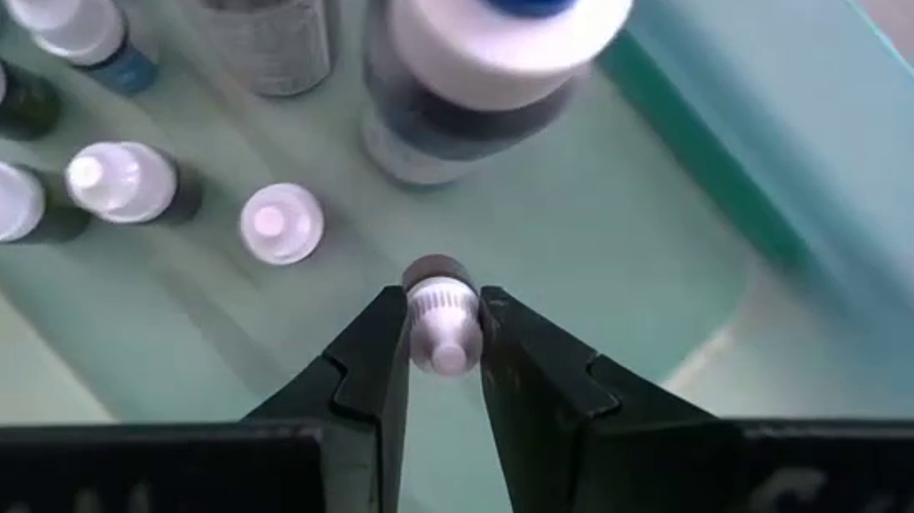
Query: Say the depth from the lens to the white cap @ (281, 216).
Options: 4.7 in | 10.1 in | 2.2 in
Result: 4.7 in
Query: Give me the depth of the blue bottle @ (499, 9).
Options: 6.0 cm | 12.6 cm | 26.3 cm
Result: 6.0 cm
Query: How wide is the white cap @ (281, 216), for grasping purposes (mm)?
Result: 18 mm.
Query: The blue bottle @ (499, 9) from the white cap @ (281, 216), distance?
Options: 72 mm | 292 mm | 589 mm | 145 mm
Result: 72 mm
